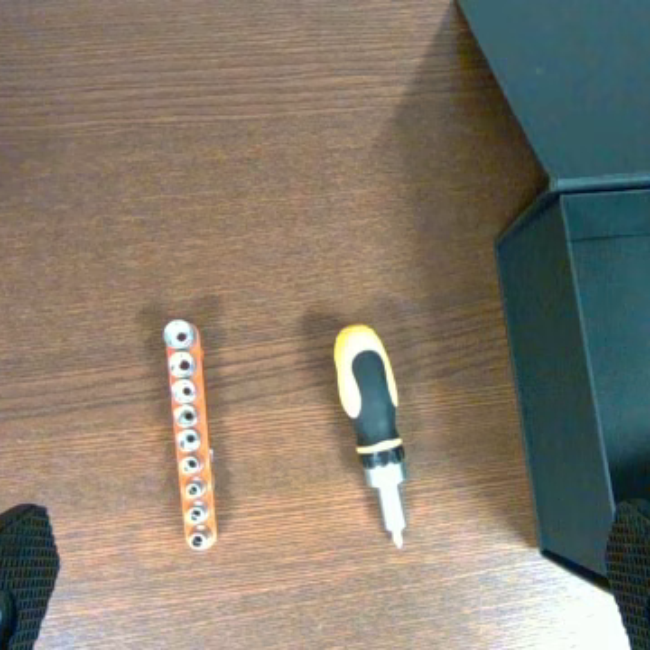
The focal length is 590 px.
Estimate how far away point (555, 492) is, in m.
0.302
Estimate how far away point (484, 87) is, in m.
0.368
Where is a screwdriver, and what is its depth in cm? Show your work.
Pixel: (367, 390)
Opposite edges: (351, 325), (402, 530)
Size in pixels = √((402 - 351)² + (530 - 325)²) = 211 px
Real size ≈ 11.3 cm
Distance from the camera = focal length × real size / size in pixels = 590 × 11.3 / 211 = 31.6 cm
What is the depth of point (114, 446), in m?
0.320
